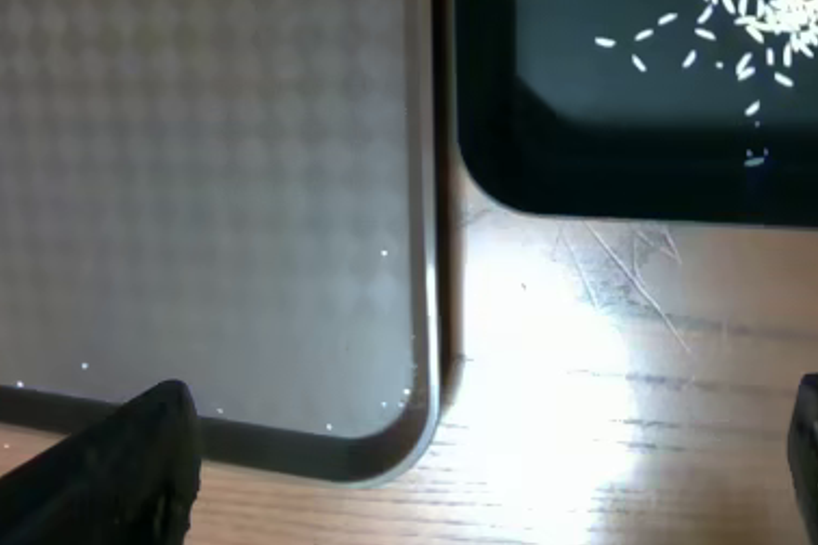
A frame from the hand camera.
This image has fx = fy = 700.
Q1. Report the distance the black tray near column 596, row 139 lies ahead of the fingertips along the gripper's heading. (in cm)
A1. Looks like 15.3 centimeters.

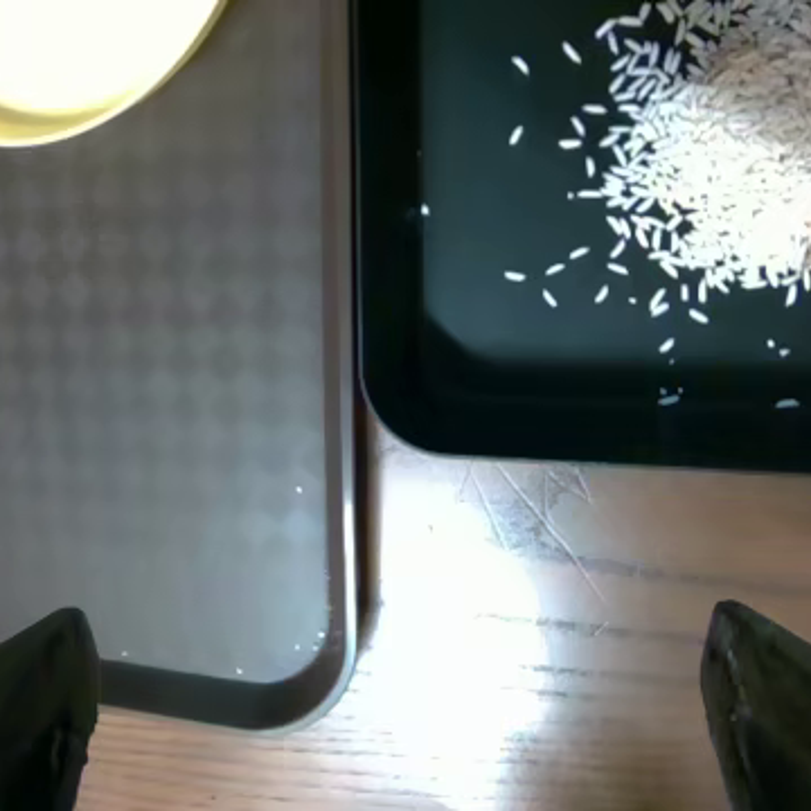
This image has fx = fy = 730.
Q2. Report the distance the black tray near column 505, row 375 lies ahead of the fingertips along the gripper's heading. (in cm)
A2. Looks like 15.3 centimeters.

